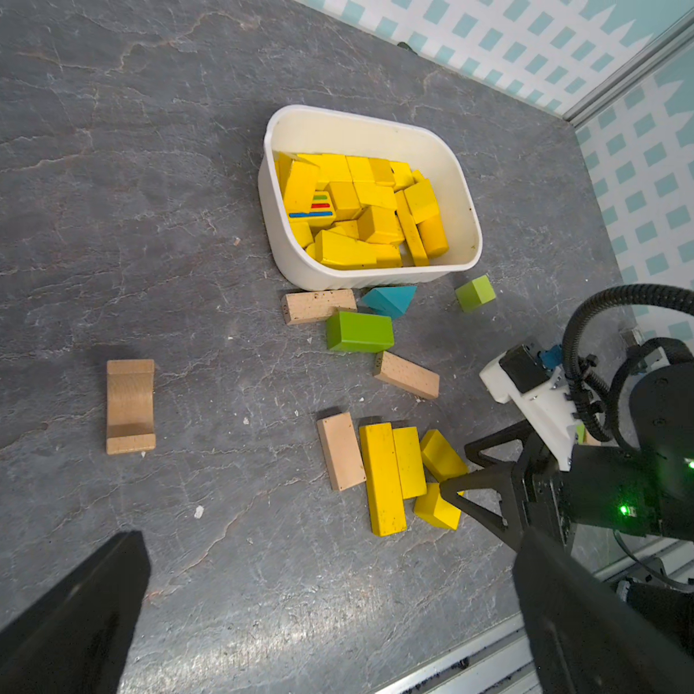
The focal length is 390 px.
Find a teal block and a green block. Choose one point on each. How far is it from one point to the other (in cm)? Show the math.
Teal block: at (390, 299), depth ≈ 39.5 cm
Green block: at (355, 331), depth ≈ 36.4 cm
Gap in the image plane ≈ 4.8 cm
Depth gap = 39.5 - 36.4 = 3.1 cm
Distance = √(gap in the image plane² + depth gap²) = √(4.8² + 3.1²) = 5.7 cm
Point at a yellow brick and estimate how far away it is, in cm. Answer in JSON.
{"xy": [436, 512], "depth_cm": 35.2}
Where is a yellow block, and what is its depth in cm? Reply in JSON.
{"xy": [378, 449], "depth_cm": 35.7}
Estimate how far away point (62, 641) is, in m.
0.07
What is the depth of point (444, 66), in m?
0.62
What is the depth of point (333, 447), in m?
0.34
